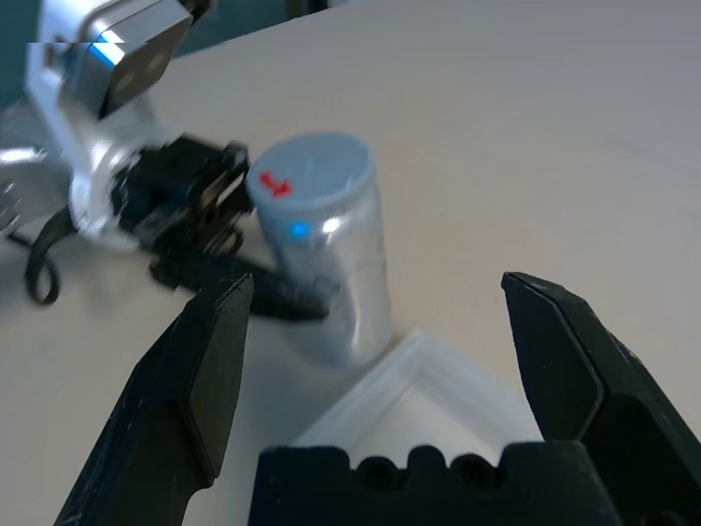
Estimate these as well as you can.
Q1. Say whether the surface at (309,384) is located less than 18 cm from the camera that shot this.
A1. no

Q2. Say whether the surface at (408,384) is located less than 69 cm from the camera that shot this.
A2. yes

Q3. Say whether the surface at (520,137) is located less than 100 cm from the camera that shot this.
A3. yes

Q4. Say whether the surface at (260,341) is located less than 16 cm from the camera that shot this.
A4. no

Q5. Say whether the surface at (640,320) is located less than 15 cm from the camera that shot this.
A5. no

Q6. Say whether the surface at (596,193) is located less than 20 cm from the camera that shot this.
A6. no

